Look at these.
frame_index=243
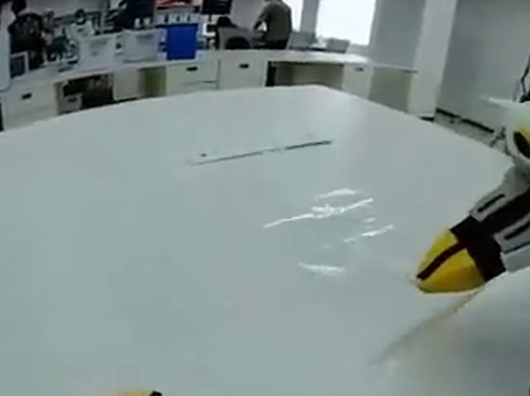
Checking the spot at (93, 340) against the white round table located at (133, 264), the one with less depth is the spot at (93, 340).
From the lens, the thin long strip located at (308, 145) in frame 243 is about 692 millimeters away.
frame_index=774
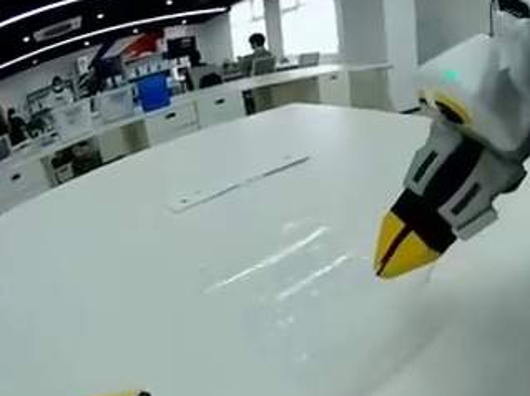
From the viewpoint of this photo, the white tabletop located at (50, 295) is 416 millimeters away.
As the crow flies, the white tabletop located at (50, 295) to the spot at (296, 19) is 6410 millimeters.
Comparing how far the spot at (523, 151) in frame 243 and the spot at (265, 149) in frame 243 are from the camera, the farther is the spot at (265, 149) in frame 243.
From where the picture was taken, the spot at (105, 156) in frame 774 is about 4263 millimeters away.
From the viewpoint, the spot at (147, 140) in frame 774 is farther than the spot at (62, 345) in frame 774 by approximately 2059 millimeters.
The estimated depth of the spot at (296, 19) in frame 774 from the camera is 5808 millimeters.
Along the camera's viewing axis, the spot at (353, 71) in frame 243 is 3015 millimeters out.
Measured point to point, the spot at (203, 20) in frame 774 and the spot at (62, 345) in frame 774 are 7596 millimeters apart.
